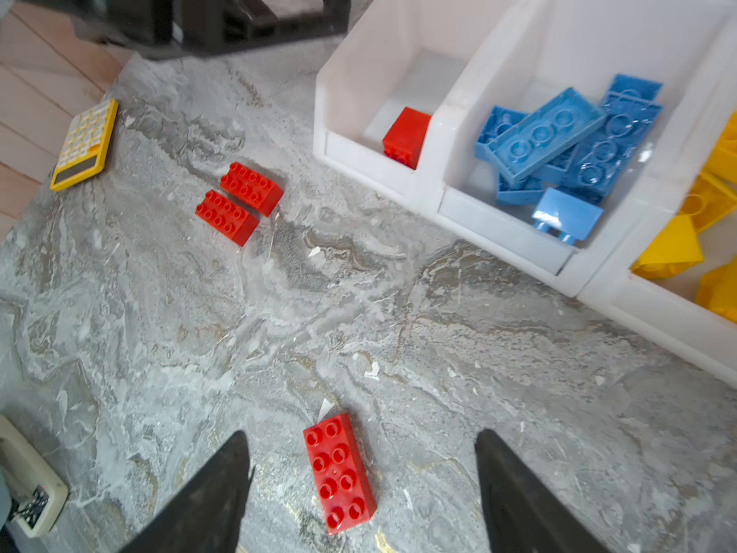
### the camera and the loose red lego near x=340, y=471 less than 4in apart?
Nope.

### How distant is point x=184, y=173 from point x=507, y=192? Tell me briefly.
Approximately 14.5in.

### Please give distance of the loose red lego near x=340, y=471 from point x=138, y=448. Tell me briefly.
Around 8.0in, point to point.

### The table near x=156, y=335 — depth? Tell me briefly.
It's 12.4in away.

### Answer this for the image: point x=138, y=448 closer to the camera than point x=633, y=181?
Nope.

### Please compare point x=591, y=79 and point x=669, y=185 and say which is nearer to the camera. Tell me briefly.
Closer: point x=669, y=185

